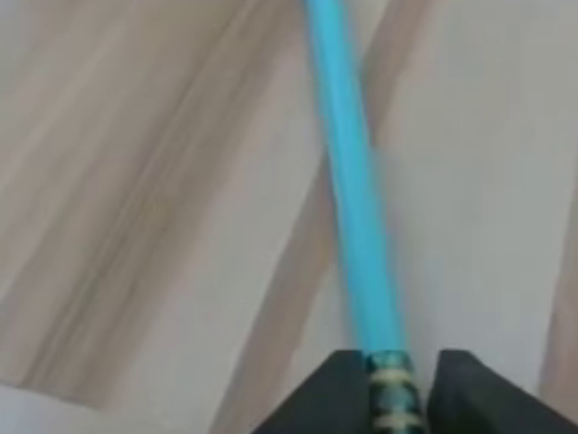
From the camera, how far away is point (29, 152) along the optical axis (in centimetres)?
12.8

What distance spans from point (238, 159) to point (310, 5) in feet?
0.106

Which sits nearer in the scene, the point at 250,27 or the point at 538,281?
the point at 538,281

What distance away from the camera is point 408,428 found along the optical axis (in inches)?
3.61

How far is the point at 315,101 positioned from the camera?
0.415ft

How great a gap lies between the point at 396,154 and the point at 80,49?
6.1 centimetres

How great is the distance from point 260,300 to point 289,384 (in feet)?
0.043

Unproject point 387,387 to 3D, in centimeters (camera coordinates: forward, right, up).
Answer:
(9.4, 1.2, -2.1)

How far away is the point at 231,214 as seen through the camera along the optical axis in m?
0.116

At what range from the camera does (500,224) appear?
0.357ft

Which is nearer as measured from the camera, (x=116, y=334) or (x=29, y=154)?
(x=116, y=334)

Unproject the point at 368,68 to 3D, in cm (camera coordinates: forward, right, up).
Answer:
(12.9, 1.3, 2.4)

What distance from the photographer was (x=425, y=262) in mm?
107

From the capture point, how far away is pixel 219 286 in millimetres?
109

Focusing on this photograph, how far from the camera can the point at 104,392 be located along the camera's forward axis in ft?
0.335

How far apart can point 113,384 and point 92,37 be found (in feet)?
0.224

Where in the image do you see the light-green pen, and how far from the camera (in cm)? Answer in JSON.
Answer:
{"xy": [341, 149], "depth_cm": 11.6}
